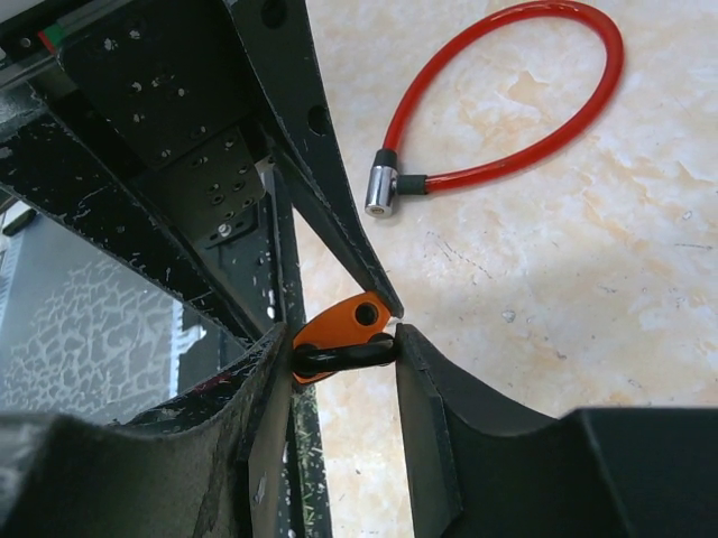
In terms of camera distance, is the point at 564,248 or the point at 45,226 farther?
the point at 45,226

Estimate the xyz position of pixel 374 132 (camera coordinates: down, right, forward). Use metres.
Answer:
(-0.140, 0.015, 0.440)

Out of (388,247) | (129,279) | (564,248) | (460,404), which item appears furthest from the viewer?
(129,279)

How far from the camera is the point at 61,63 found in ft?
0.34

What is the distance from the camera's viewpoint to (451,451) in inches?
2.60

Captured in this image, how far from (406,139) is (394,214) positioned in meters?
0.08

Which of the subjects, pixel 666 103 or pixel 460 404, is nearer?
pixel 460 404

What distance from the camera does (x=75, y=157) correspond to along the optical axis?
10.6 centimetres

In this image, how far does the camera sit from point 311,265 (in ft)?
1.36

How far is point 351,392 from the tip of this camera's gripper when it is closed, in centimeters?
21.1

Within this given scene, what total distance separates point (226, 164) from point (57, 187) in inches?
2.50

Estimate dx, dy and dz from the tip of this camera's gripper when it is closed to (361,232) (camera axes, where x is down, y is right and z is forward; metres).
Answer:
(-0.034, 0.005, 0.006)

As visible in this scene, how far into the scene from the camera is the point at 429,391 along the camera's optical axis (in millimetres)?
88

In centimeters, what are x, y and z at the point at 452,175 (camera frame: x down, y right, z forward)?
(-8.1, 7.8, 36.4)

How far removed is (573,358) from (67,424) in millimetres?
300

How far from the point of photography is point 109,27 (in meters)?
0.10

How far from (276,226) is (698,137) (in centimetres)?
35.7

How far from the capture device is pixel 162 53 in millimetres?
115

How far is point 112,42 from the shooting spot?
105 mm

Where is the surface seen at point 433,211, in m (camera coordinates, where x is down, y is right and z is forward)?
(-0.052, 0.063, 0.373)

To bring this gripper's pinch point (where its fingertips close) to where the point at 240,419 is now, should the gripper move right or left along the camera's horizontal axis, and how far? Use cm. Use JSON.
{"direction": "left", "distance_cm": 1.7}

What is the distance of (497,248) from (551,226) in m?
0.04

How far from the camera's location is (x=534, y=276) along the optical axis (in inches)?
12.35

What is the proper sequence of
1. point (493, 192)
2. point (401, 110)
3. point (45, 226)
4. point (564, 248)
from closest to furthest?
point (564, 248) → point (493, 192) → point (401, 110) → point (45, 226)

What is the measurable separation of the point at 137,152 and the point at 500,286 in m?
0.26

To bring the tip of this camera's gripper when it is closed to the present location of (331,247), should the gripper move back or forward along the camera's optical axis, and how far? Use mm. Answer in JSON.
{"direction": "forward", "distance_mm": 29}

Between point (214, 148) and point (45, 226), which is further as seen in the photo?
point (45, 226)
